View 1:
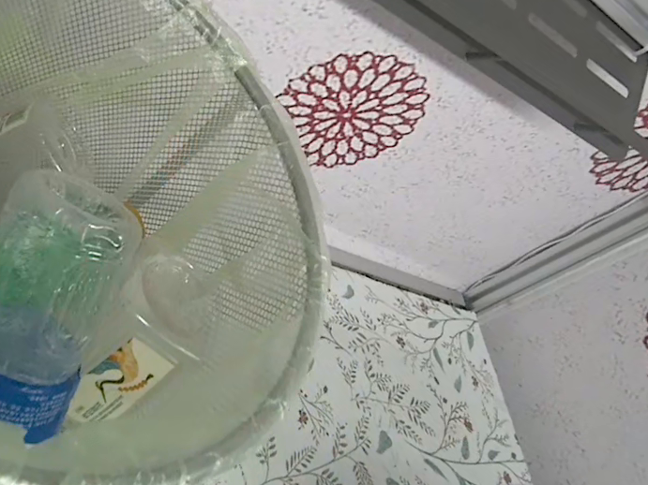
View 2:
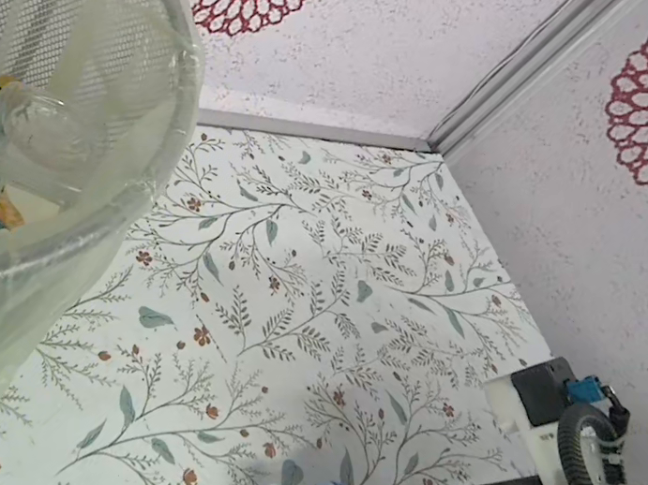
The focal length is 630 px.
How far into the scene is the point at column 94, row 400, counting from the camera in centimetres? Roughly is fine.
45 cm

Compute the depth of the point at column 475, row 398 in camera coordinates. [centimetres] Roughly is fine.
69 cm

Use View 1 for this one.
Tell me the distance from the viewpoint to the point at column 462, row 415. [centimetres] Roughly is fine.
82 cm

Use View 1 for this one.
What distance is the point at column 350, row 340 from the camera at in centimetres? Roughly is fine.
74 cm

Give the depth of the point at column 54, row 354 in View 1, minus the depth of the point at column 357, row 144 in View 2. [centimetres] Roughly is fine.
-55 cm

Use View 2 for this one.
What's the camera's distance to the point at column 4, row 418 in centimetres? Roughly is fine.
40 cm

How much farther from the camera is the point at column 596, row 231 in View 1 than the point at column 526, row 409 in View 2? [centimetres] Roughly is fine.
49 cm

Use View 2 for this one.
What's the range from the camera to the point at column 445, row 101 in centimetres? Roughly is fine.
89 cm

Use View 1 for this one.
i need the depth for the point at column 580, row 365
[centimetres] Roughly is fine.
92 cm

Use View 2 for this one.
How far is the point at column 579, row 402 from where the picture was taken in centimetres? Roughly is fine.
41 cm

